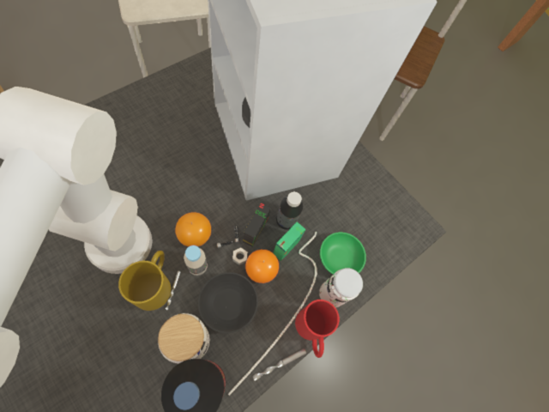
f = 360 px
Measure the straight-line distance from the mug near (146, 283) to the bottle near (289, 210). Roughly is fine.
=> 356 millimetres
From this vantage point, how far off is the mug near (146, 283)? Roughly is fine.
=> 787 millimetres
please estimate depth for the bottle near (289, 210)
Roughly is fine.
=> 790 millimetres
Distance of point (332, 150) from the lens? Roughly is fine.
=> 804 millimetres
Between point (335, 128) and point (467, 186), what's closest to the camera?
=> point (335, 128)
Compared with point (291, 239), is point (373, 53) farther from the camera? Return a boolean.
=> false
